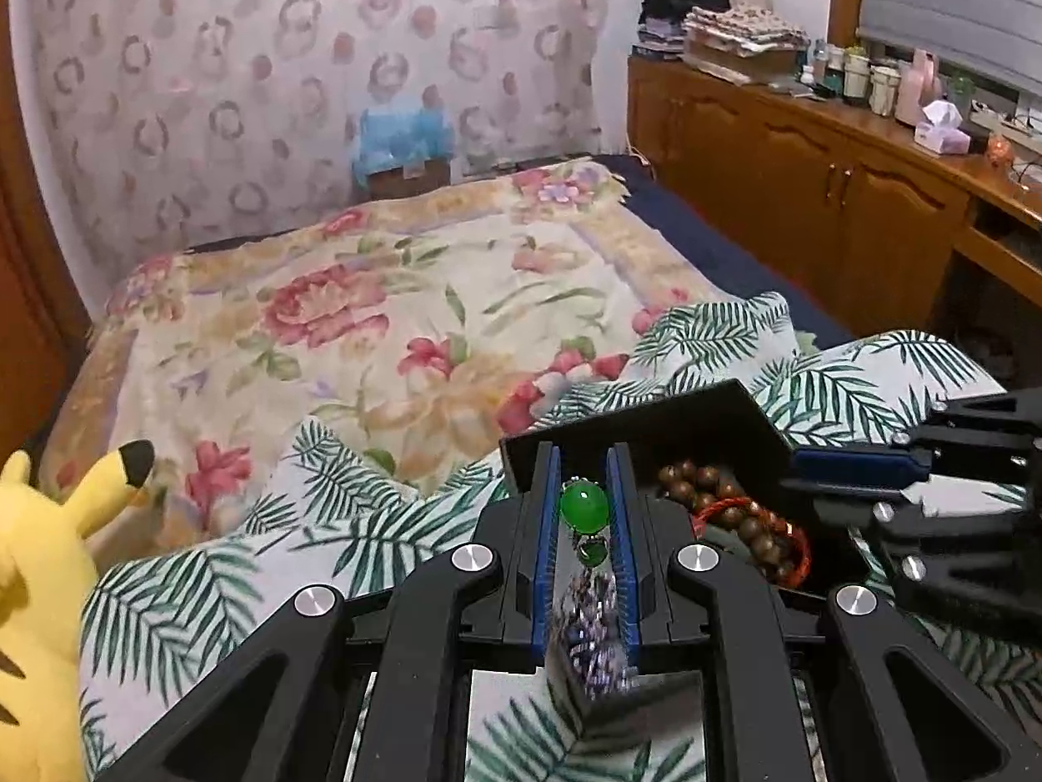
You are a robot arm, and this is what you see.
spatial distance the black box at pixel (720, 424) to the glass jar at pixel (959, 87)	1513 millimetres
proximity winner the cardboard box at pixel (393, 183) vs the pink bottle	the pink bottle
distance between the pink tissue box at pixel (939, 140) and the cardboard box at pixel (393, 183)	1678 millimetres
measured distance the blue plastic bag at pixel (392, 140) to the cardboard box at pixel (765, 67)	1340 millimetres
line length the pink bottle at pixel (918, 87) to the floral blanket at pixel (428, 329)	1422 millimetres
